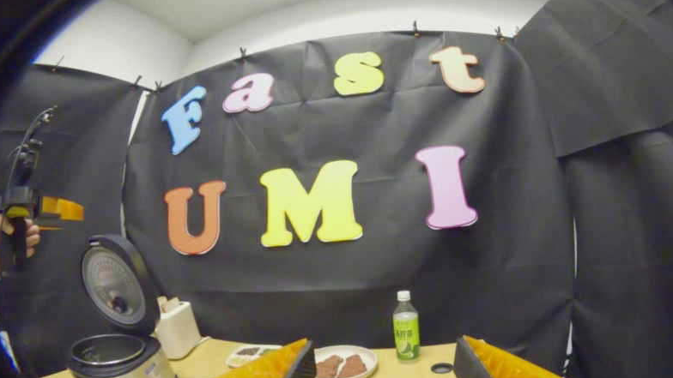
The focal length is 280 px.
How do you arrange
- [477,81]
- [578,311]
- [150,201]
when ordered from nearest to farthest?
[578,311] → [477,81] → [150,201]

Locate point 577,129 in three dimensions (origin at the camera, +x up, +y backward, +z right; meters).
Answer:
(0.282, -0.635, 0.771)

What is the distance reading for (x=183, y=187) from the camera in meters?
1.05

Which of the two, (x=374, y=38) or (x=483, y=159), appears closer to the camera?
(x=483, y=159)

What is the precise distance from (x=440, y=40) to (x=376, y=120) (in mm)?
590

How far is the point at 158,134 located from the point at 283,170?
2.549 feet

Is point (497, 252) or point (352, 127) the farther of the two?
point (352, 127)

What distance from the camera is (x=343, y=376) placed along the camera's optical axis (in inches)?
18.65

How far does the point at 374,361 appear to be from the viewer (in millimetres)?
531

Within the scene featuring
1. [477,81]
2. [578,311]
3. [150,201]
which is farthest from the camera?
[150,201]

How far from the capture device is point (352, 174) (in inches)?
37.31

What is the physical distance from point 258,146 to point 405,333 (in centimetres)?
89.2

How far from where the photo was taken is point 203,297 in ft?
2.97

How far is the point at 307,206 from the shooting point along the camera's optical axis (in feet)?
3.09

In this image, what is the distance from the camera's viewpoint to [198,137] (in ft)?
3.62

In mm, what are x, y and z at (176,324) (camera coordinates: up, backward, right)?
(-427, -638, -514)

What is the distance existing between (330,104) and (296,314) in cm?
88.2

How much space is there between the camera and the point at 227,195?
100.2 cm

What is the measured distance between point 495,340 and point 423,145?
32.34 inches

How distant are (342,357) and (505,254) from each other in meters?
0.63

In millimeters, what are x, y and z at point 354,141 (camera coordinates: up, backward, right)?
(195, -982, 59)

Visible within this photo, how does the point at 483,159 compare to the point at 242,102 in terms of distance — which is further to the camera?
the point at 242,102

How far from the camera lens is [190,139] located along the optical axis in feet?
3.64
